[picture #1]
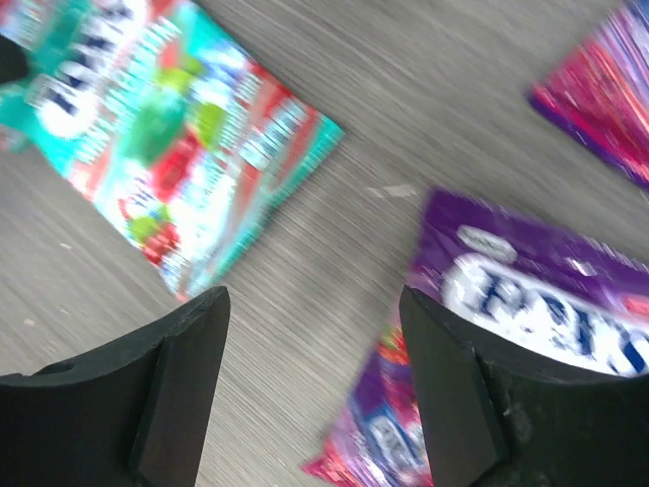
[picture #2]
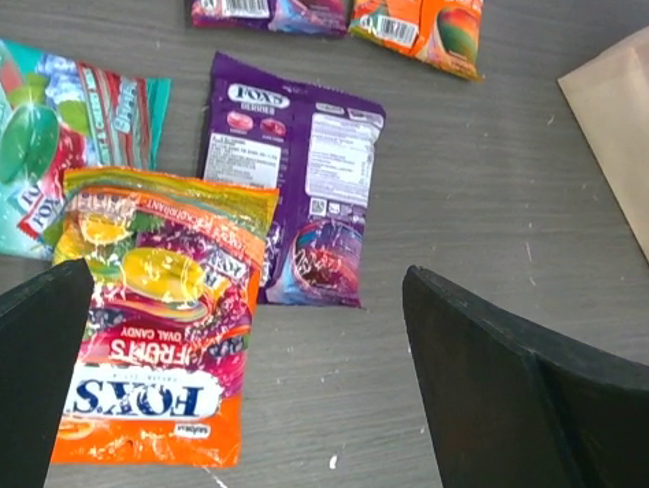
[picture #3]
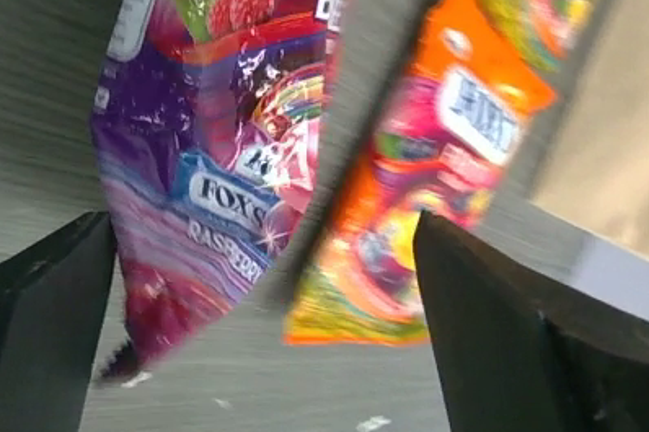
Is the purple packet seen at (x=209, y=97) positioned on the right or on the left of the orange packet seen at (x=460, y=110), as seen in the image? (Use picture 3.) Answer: left
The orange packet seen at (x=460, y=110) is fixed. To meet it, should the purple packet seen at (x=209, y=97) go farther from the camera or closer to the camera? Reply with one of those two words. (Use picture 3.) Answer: farther
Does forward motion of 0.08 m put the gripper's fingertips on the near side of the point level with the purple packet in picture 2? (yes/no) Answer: Yes
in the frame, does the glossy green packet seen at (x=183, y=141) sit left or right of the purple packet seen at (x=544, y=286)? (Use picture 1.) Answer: left
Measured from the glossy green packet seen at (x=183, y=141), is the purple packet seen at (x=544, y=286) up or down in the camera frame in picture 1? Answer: down
